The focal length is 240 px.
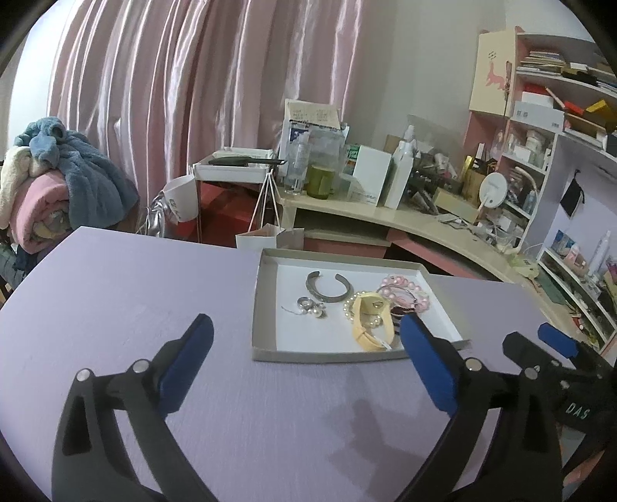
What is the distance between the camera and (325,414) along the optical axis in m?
0.19

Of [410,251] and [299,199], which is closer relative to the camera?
[299,199]

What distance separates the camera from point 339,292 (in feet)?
1.16

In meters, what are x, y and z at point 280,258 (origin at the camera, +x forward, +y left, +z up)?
(0.382, 0.044, -0.009)

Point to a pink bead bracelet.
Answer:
[410,290]

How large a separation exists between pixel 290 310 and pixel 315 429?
16.0cm

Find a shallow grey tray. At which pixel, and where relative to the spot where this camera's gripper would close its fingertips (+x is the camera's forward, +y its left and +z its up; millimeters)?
(265, 305), offset (171, 55, -34)

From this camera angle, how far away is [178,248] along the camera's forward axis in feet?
1.22

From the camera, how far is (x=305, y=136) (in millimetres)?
633

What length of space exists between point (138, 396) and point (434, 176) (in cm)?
115.2

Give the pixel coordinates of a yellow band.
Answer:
(370,324)

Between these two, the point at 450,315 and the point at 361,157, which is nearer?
the point at 450,315

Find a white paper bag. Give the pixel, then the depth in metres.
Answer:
[270, 238], 0.613 metres

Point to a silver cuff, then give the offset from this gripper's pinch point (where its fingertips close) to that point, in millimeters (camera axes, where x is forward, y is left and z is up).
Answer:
[328,289], offset (225, -32, -20)

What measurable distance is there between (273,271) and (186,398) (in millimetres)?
231

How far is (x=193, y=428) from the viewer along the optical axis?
0.493 feet

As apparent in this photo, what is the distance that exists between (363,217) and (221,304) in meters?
0.52

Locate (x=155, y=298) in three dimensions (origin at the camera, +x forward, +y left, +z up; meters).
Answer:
(0.269, 0.205, -0.062)

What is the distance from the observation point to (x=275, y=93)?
0.81m

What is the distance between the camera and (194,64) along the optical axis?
0.63 meters

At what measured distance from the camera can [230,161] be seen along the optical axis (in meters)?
0.63

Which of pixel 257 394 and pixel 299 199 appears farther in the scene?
pixel 299 199
